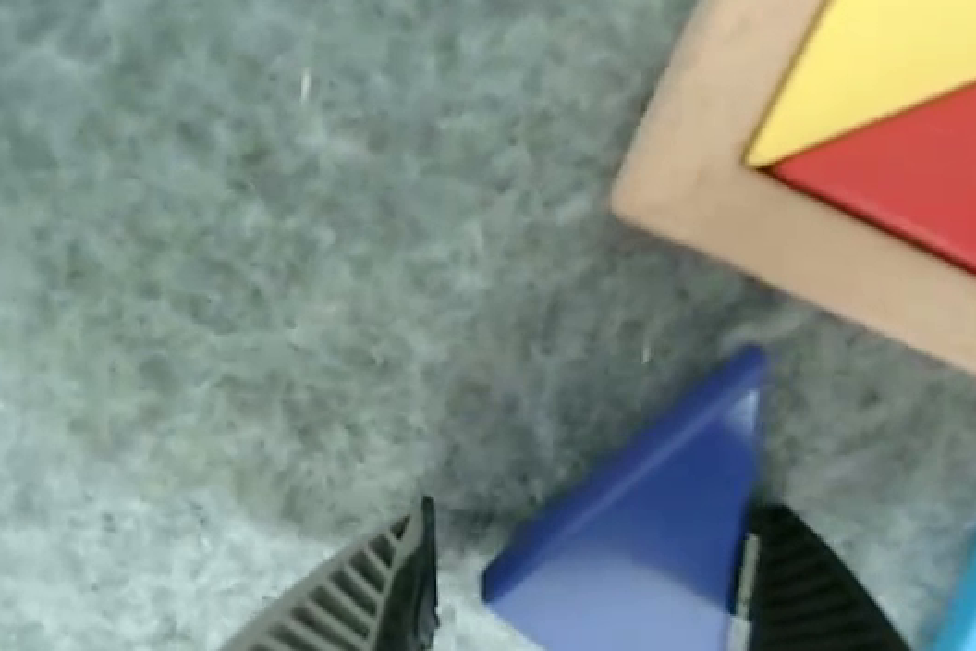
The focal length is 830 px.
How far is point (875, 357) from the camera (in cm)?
10.7
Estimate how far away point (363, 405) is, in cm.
10.9
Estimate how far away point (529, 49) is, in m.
0.091
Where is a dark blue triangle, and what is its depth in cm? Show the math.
Position in the image: (646, 570)
Edge pixels: (527, 527), (738, 559)
Apparent size = √((738 - 527)² + (559 - 527)²) = 213 px
Actual size ≈ 2.9 cm
Depth = focal length × actual size / apparent size = 830 × 2.9 / 213 = 11.3 cm
